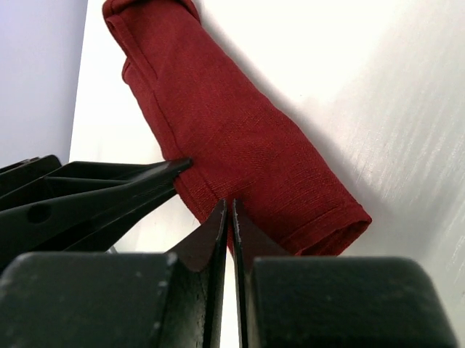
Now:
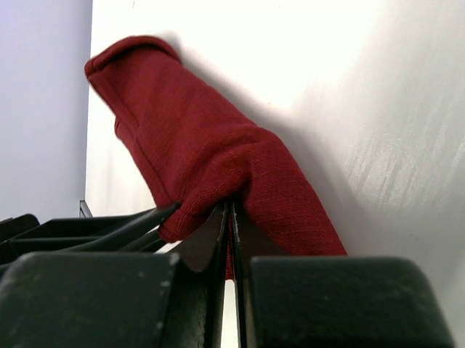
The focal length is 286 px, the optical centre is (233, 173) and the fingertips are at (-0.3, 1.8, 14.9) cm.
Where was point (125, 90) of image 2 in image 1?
[144, 39]
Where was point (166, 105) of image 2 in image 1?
[184, 66]
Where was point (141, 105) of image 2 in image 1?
[160, 59]
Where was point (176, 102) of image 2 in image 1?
[195, 65]
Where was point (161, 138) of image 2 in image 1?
[178, 97]
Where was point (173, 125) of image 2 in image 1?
[190, 86]
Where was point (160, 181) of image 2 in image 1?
[174, 137]
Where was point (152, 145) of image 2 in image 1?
[168, 102]
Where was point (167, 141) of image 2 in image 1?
[183, 101]
